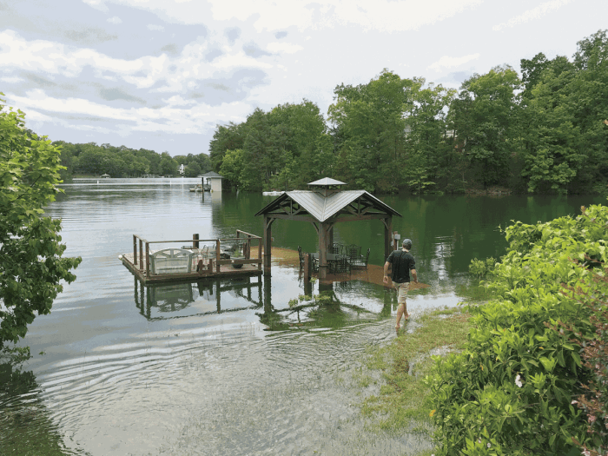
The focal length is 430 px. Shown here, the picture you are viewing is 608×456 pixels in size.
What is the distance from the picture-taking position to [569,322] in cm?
257

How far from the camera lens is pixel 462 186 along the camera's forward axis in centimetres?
6306

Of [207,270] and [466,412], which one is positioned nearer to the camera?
[466,412]

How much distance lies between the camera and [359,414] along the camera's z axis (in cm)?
618

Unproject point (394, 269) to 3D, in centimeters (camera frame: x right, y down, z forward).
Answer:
(208, 95, 995)

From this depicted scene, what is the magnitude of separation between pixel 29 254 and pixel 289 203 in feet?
34.7

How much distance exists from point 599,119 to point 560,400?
63.7 meters

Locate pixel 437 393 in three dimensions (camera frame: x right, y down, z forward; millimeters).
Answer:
(1049, 1299, 3420)

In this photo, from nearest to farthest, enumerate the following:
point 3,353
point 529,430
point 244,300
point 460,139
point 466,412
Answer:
1. point 529,430
2. point 466,412
3. point 3,353
4. point 244,300
5. point 460,139

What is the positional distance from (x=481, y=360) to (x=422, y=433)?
3.08 m

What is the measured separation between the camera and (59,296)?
1442 centimetres

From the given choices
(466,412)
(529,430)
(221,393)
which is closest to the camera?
(529,430)

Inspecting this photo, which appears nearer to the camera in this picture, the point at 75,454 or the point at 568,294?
the point at 568,294

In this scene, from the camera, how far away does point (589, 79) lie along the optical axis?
5788cm

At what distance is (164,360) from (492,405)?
7.35 metres

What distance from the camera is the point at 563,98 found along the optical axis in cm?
5884

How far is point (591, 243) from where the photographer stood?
3.17m

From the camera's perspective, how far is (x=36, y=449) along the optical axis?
557 cm

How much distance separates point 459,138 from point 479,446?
2546 inches

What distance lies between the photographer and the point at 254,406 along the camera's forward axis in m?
6.57

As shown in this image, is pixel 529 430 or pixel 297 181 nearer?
pixel 529 430

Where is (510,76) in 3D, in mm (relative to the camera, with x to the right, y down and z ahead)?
(28321, -20868, 59656)

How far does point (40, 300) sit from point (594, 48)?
2910 inches
